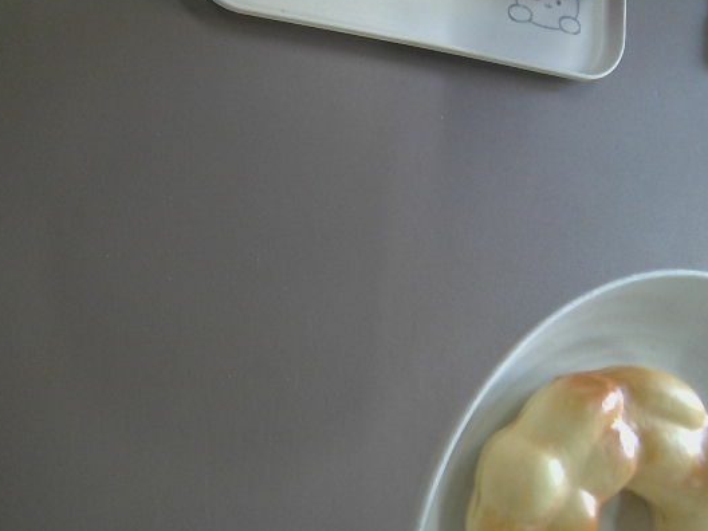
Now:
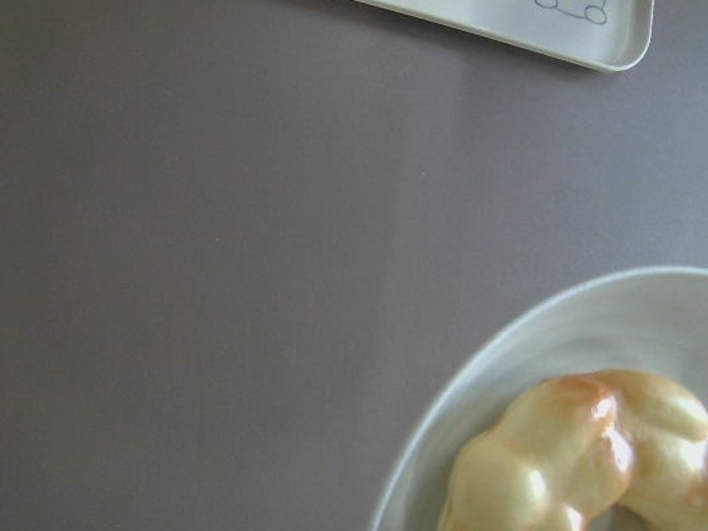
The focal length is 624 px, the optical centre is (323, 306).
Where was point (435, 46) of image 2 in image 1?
[414, 68]
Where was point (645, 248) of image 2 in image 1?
[633, 249]
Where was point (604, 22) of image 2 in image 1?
[578, 31]
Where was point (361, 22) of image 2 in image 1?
[341, 50]
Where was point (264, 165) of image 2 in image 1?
[256, 197]
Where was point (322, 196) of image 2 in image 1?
[314, 223]
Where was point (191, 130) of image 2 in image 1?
[182, 169]
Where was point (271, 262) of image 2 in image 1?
[269, 291]
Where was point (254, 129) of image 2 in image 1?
[243, 163]
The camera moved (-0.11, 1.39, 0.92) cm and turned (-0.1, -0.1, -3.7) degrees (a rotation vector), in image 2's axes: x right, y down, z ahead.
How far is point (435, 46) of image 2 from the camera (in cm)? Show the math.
In image 1: (414, 68)
Lens distortion: small
Corrected for the turn = (414, 68) rotated by (0.1, 0.1, 3.7) degrees = (430, 73)
Shift in y = 73 - 46 = 27 px
Pixels from centre = 73 - 306 = -233 px
Depth = (focal length · move down - pixels from centre · move ahead) / shift = (624 · 1.39 - (-233) · 0.92) / 27 = (867.36 - (-214.36)) / 27 = 1081.72 / 27 = 40.1 cm
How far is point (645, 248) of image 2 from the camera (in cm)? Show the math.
In image 1: (633, 249)
Lens distortion: small
Corrected for the turn = (633, 249) rotated by (0.1, 0.1, 3.7) degrees = (637, 268)
Shift in y = 268 - 248 = 20 px
Pixels from centre = 268 - 306 = -38 px
Depth = (focal length · move down - pixels from centre · move ahead) / shift = (624 · 1.39 - (-38) · 0.92) / 20 = (867.36 - (-34.96)) / 20 = 902.32 / 20 = 45.1 cm
